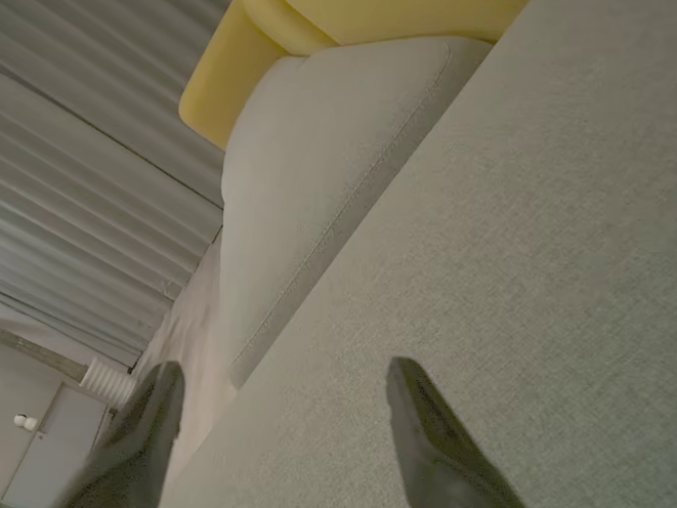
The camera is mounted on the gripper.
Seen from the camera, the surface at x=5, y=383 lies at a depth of 311.5 cm.
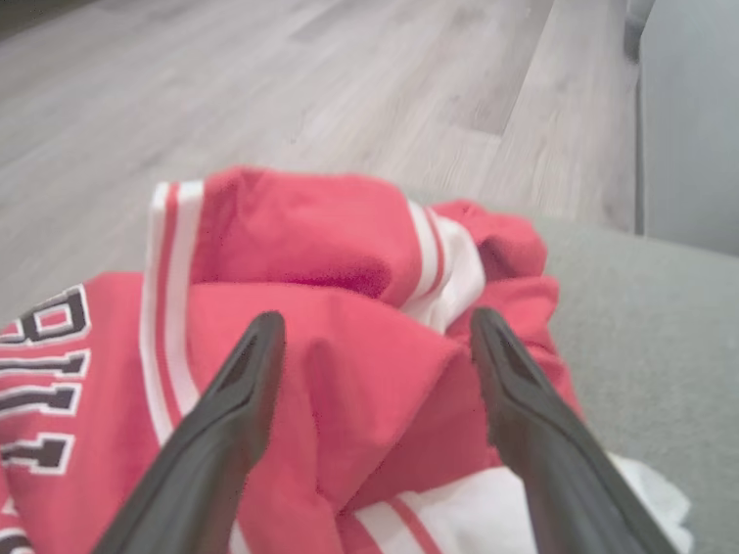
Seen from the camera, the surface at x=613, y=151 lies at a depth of 107.0 cm.
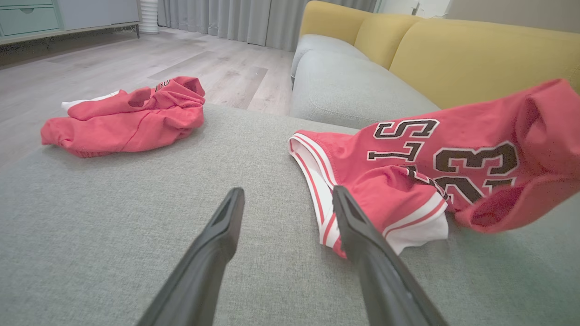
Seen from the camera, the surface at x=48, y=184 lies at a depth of 22.2 cm.
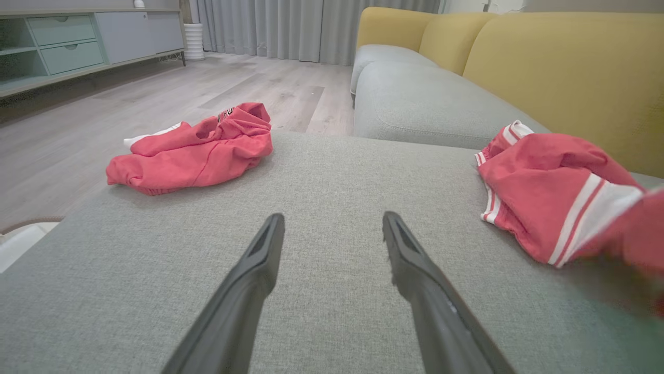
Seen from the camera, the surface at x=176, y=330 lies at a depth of 17.6 cm.
